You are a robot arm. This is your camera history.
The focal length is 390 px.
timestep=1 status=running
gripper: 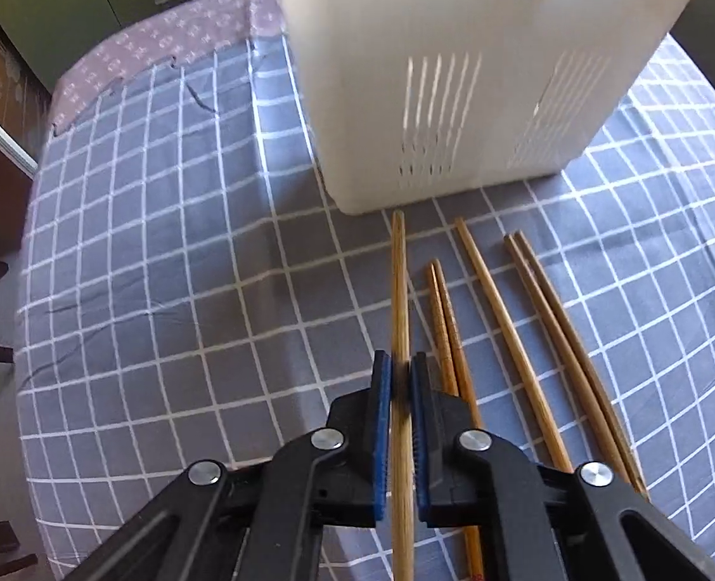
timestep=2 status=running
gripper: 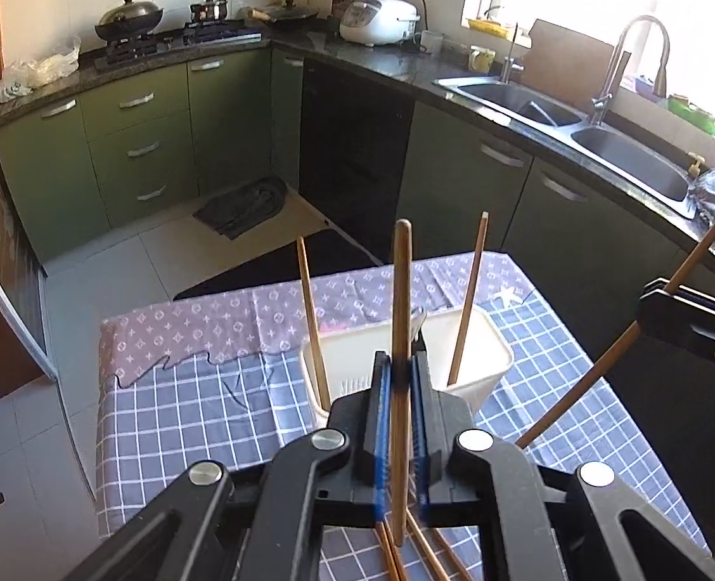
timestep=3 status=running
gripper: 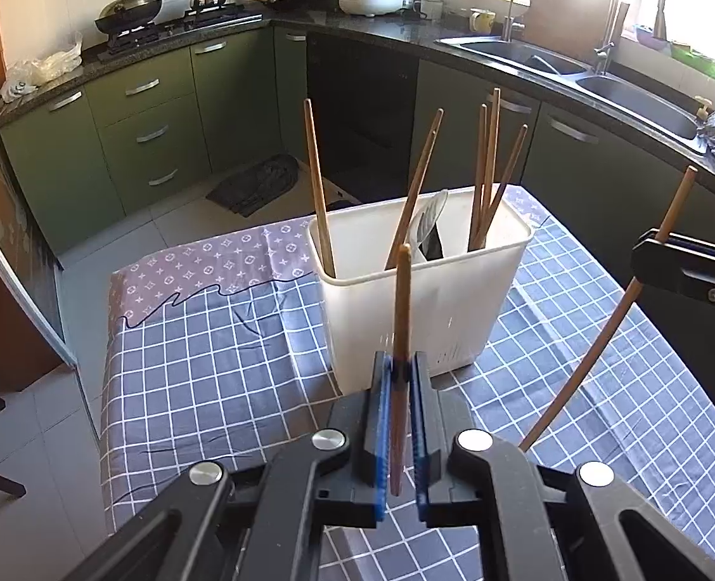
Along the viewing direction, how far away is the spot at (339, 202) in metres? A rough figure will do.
Around 1.66 metres
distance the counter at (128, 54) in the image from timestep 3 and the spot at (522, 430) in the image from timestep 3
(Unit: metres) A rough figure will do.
Around 1.69 metres
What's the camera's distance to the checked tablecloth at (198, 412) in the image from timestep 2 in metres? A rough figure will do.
Around 0.38 metres
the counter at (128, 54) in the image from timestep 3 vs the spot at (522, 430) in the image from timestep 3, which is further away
The counter at (128, 54) in the image from timestep 3
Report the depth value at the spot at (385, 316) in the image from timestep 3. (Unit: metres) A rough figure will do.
Around 0.24 metres
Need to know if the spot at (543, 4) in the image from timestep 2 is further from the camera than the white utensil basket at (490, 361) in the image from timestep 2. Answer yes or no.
Yes
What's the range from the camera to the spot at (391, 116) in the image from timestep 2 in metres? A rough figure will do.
Around 1.12 metres
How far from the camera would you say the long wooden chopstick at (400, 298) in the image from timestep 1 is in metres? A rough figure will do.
Around 0.14 metres
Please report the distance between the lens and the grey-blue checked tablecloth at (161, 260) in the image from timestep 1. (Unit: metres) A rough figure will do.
Around 0.19 metres
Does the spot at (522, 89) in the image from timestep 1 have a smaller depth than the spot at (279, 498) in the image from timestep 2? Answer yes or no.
No
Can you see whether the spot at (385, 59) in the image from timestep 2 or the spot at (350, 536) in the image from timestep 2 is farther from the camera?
The spot at (385, 59) in the image from timestep 2
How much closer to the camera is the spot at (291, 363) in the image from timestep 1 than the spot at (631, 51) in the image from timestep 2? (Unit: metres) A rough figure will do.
0.72 metres
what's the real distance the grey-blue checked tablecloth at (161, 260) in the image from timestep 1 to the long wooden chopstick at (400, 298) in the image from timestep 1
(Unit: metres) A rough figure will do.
Around 0.13 metres
